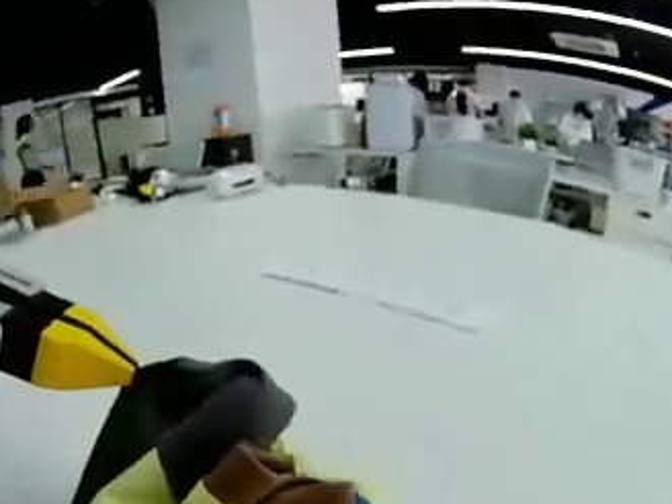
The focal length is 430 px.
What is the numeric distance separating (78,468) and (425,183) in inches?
46.83

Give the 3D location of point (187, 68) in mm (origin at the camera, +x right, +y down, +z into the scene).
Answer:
(-1163, -1642, 3351)

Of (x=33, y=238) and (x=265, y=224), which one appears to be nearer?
(x=265, y=224)

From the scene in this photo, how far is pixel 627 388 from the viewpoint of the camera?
32.8cm

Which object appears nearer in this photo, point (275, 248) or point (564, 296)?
point (564, 296)

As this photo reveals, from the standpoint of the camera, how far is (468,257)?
64.7cm

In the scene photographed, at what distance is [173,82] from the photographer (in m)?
3.456

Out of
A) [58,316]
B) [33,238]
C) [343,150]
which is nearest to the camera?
[58,316]

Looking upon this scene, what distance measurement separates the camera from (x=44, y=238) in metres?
0.991

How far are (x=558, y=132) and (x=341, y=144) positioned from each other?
371.0 cm

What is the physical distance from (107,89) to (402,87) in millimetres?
4319

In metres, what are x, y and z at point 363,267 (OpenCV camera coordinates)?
(0.038, 0.021, 0.597)

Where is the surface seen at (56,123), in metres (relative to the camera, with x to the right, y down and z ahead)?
(-3.501, -1.974, 4.764)

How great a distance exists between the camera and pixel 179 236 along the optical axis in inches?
31.96

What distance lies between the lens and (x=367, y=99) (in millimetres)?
2703

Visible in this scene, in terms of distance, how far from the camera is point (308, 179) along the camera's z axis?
3.467 m

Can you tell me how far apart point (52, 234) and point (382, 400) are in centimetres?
108.6

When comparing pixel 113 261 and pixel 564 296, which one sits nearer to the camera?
pixel 564 296

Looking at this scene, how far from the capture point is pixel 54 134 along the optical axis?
4750 mm

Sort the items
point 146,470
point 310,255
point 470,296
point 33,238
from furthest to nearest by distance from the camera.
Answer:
1. point 33,238
2. point 310,255
3. point 470,296
4. point 146,470

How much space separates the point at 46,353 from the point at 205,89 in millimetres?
3589

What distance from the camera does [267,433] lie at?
0.167 m

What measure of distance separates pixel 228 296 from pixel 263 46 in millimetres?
3112
